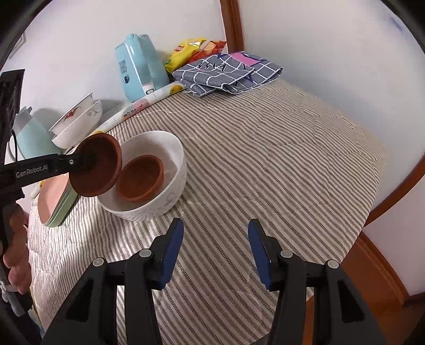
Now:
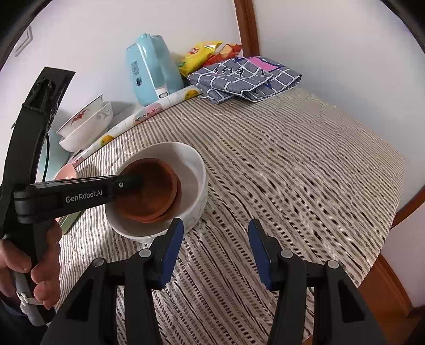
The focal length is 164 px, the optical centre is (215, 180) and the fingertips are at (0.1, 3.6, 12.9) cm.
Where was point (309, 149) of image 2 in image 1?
[285, 135]
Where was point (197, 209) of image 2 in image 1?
[177, 187]
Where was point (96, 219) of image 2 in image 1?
[88, 207]
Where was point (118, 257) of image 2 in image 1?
[108, 240]
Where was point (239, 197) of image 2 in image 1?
[217, 178]
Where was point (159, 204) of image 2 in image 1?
[143, 185]
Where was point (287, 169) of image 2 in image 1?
[263, 152]
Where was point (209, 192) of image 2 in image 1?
[189, 174]
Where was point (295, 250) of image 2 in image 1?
[271, 225]
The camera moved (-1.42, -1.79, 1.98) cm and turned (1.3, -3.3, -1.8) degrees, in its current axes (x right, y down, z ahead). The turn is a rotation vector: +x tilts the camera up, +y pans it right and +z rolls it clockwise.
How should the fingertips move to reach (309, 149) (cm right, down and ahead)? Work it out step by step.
In image 1: (285, 135)
Lens distortion: too large to triangulate
Depth ≈ 22.8 cm
Right of the camera ≈ 14.9 cm
Down from the camera ≈ -5.0 cm
From the fingertips = (right, down, depth) - fingertips = (14.9, -5.0, 22.8) - (0.1, 3.6, 12.9) = (14.8, -8.6, 9.9) cm
Is that point where the fingertips would close? no
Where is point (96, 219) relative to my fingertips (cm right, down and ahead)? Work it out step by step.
In image 1: (88, 207)
Lens distortion: too large to triangulate
Depth ≈ 21.5 cm
Right of the camera ≈ -20.0 cm
Down from the camera ≈ 6.4 cm
From the fingertips = (right, down, depth) - fingertips = (-20.0, 6.4, 21.5) - (0.1, 3.6, 12.9) = (-20.1, 2.8, 8.6) cm
Is that point where the fingertips would close? no
